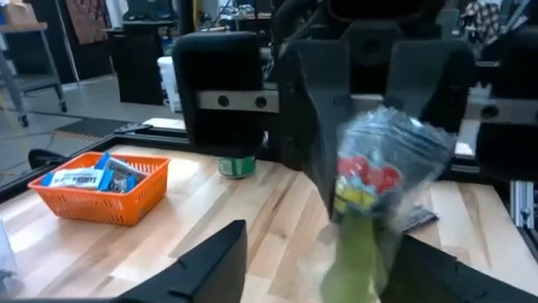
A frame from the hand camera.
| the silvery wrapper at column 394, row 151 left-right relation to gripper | Right |
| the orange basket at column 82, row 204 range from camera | 16.2 inches |
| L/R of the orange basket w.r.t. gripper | Left |
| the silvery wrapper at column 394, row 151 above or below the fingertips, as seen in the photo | Above |
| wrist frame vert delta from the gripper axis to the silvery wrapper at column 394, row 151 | Up by 1.4 inches |
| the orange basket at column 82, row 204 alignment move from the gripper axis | Left by 10.6 inches, down by 4.6 inches |
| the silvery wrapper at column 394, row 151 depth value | 2.9 inches |
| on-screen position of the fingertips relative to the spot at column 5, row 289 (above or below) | Above |
